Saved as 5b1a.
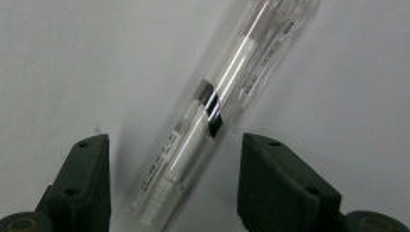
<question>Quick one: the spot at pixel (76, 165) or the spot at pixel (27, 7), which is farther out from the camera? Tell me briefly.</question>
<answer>I'd go with the spot at pixel (27, 7).</answer>
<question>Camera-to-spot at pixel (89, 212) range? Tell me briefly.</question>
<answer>Looks like 6.6cm.</answer>
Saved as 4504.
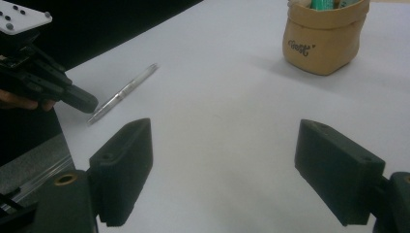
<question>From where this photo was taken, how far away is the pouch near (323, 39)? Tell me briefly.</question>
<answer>It's 22.0cm away.</answer>
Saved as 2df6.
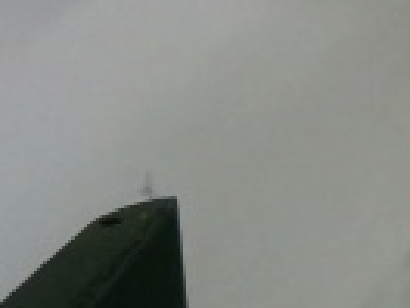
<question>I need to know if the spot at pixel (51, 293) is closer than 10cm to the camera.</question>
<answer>yes</answer>
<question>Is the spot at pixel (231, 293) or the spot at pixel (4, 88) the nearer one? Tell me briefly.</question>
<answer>The closer one is the spot at pixel (231, 293).</answer>
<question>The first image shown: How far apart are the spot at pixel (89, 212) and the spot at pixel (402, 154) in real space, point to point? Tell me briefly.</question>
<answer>About 8.8cm, straight-line.</answer>
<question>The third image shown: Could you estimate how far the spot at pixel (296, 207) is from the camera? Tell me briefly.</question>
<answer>The camera is 15.6cm from the spot at pixel (296, 207).</answer>
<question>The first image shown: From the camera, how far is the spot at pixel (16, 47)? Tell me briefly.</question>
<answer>Estimated at 11.0cm.</answer>
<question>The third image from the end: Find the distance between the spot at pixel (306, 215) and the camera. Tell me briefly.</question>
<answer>Looks like 6.9cm.</answer>
